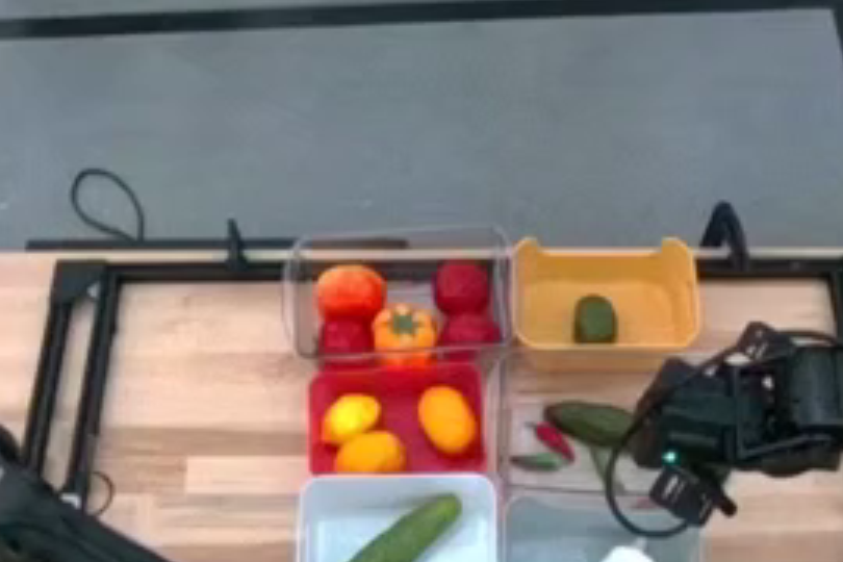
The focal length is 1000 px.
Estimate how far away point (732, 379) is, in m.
0.747
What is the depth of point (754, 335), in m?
0.850
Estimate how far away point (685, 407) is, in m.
0.730
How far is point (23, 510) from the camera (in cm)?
64.1
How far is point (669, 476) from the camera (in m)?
0.860
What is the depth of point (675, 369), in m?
0.830
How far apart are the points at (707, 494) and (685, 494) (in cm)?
1.9
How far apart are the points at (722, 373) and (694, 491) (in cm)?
11.0
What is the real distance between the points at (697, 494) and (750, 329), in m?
0.149
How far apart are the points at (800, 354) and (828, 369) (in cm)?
2.2
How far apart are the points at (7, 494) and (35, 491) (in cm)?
1.7
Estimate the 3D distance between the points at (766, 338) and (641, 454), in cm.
17.8
